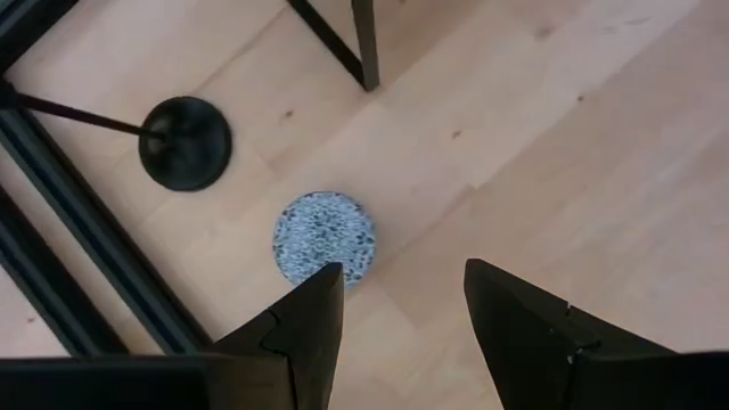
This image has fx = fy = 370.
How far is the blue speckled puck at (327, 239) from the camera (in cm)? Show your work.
Physical size ≈ 6.3 cm
Edges: (274, 236), (375, 242)
Apparent size = sqrt((375 - 274)^2 + (242 - 236)^2) = 101 px
Depth = focal length * physical size / apparent size = 370 * 6.3 / 101 = 23.1 cm
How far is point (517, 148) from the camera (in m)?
0.25
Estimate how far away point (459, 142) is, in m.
0.25
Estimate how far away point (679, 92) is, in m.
0.24
